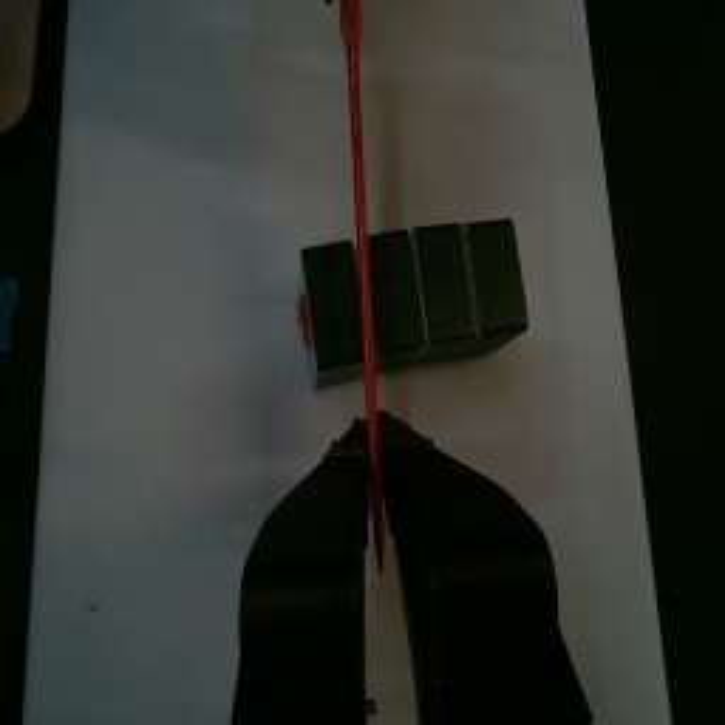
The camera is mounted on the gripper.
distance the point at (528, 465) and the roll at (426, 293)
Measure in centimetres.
7.8 centimetres.
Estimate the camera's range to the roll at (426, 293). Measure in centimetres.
15.3 centimetres.
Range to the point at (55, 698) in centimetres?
15.5 centimetres.
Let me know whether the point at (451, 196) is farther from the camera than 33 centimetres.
No.
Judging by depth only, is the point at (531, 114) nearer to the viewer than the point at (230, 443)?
No.
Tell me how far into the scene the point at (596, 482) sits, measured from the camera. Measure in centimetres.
19.0 centimetres.
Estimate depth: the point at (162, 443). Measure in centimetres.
17.0 centimetres.
